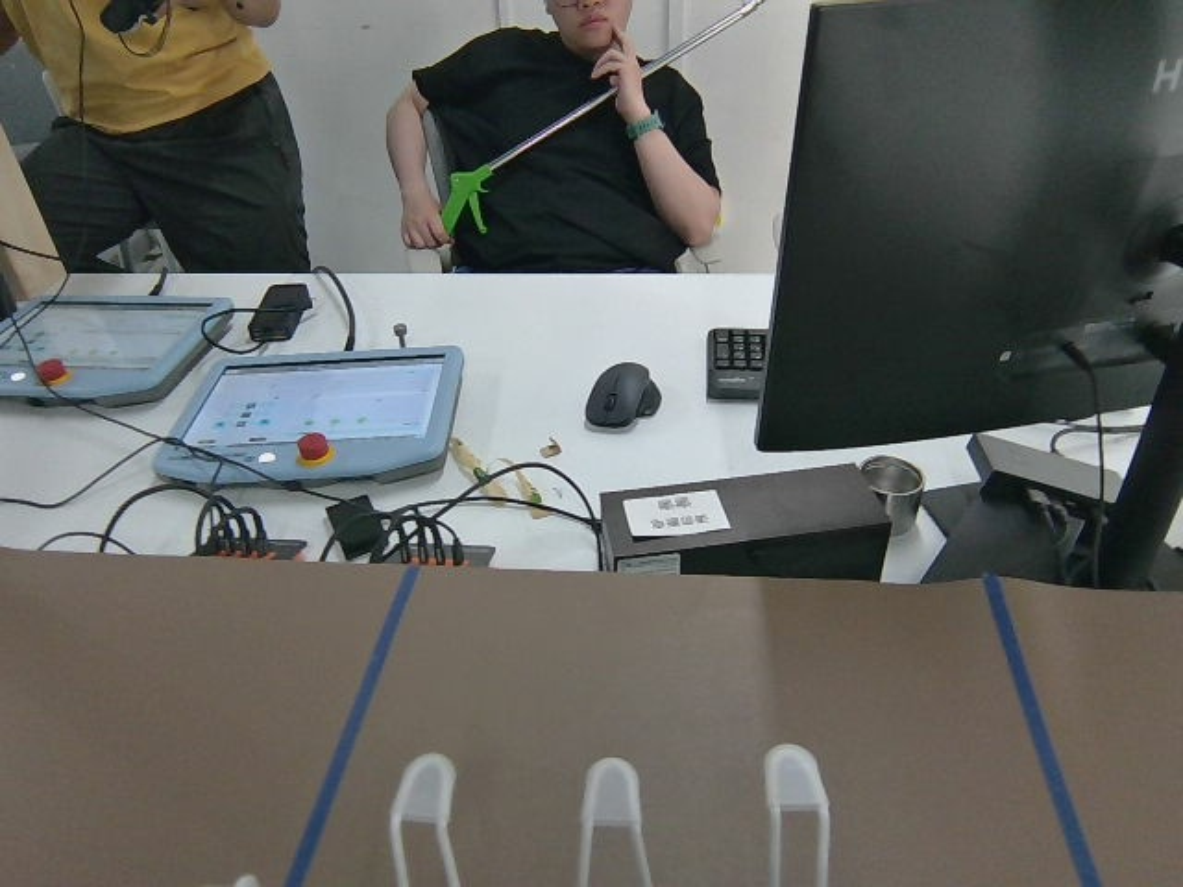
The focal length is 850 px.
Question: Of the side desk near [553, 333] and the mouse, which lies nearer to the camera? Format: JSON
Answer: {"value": "mouse"}

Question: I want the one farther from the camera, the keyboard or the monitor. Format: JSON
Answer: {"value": "keyboard"}

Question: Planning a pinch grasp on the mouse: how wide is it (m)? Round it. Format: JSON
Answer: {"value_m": 0.08}

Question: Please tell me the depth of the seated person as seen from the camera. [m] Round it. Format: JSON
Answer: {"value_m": 1.55}

